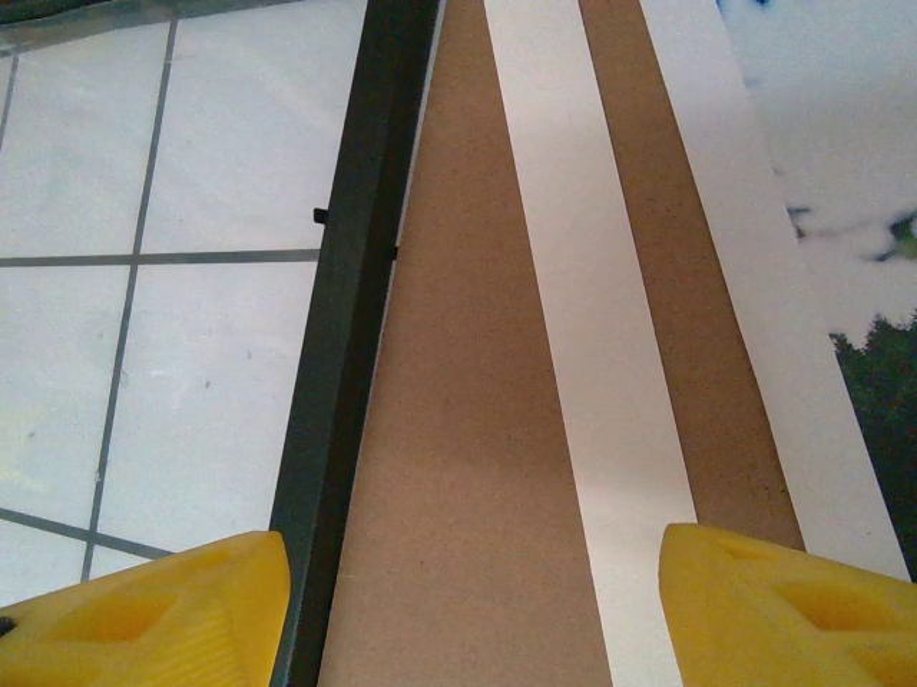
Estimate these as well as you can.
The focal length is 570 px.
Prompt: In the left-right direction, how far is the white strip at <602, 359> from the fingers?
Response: Probably 3.3 cm right.

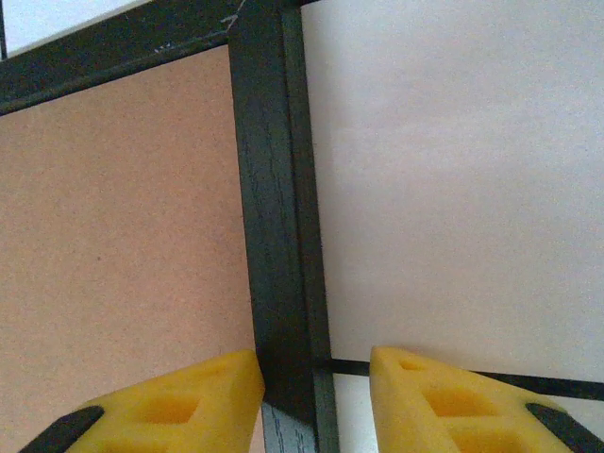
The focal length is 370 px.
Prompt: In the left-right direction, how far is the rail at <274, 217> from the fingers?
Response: Probably 0.9 cm left.

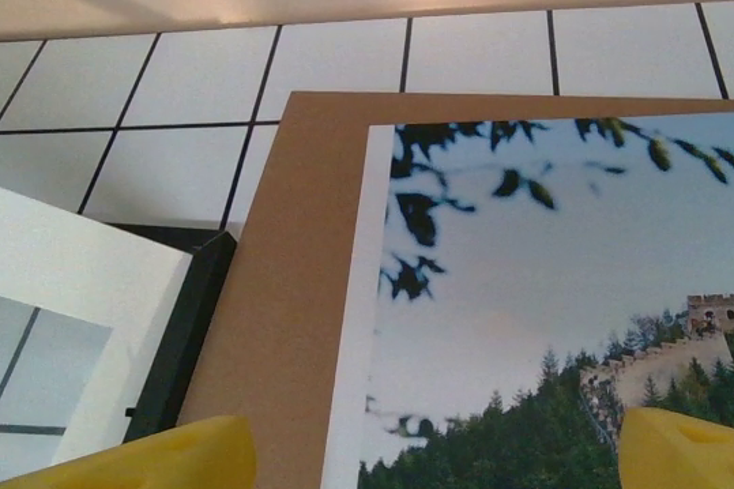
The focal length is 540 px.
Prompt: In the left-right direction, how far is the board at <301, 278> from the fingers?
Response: Probably 6.8 cm left.

